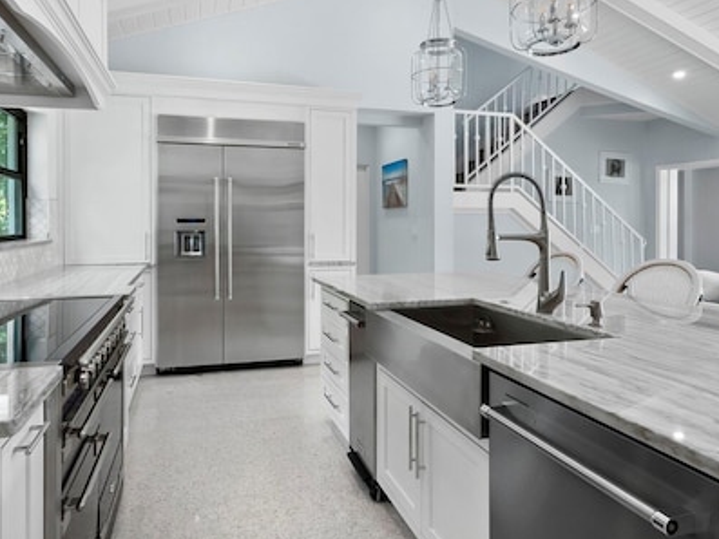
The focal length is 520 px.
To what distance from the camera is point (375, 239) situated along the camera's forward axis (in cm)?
711

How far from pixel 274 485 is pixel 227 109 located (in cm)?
297

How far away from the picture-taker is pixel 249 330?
4.33 meters

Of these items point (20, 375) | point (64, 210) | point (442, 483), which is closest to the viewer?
point (20, 375)

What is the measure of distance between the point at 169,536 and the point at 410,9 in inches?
199

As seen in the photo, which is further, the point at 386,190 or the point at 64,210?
the point at 386,190

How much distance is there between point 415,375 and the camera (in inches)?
69.8

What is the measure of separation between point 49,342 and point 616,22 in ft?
20.4

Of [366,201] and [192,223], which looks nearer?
[192,223]

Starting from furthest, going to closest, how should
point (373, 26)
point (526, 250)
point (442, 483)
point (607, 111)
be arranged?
point (607, 111)
point (526, 250)
point (373, 26)
point (442, 483)

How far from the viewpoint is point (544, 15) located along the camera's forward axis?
8.20 ft

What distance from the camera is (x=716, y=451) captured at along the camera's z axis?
76 centimetres

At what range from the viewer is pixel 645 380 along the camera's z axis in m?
1.08

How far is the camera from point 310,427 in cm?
316

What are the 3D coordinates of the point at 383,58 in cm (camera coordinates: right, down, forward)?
(24, -219, 516)

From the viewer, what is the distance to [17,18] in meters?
1.21

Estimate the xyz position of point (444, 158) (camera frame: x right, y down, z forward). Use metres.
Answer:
(0.89, -1.20, 5.47)

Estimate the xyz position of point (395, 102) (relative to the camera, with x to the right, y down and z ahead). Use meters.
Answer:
(0.37, -1.74, 5.21)

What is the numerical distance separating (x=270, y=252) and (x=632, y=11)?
4.20 metres

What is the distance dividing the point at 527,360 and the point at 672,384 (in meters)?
0.28

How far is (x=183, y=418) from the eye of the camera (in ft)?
10.7

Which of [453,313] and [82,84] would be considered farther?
[453,313]

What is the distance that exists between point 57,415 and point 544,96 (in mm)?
7927
